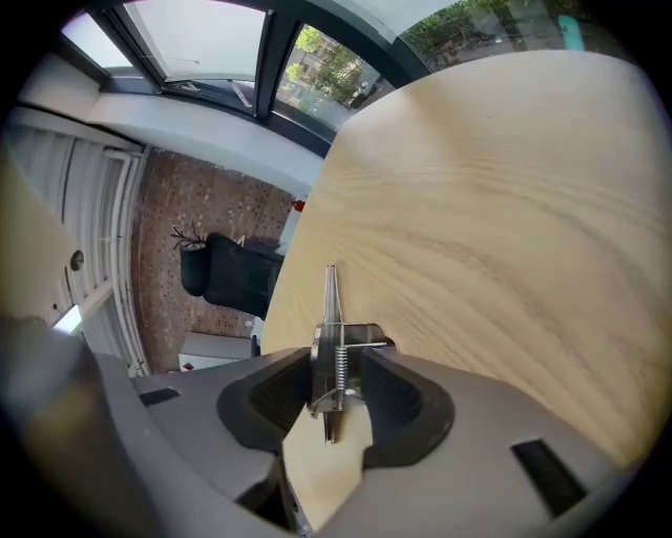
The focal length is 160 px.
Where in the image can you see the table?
(504, 210)

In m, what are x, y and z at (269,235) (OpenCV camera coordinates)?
(-1.001, -0.514, 2.218)

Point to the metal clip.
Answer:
(336, 357)

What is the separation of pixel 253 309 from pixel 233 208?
1651mm

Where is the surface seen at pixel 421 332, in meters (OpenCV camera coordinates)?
(0.048, 0.036, 0.082)

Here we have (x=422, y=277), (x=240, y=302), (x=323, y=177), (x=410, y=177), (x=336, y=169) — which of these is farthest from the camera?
(x=240, y=302)

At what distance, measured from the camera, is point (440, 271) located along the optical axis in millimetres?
81

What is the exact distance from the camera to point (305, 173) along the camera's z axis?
1.111 m

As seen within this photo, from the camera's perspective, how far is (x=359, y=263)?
141 millimetres

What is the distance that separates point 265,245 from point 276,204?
2.042 feet

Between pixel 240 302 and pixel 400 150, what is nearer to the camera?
pixel 400 150

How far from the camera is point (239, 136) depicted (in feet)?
2.635

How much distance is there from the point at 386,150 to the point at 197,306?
3.053m

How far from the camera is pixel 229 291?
2.779ft

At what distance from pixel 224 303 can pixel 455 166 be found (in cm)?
116.3

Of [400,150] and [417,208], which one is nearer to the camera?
[417,208]

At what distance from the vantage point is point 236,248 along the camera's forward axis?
28.46 inches

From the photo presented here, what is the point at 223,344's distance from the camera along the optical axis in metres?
2.264

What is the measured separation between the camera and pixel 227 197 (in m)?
1.757
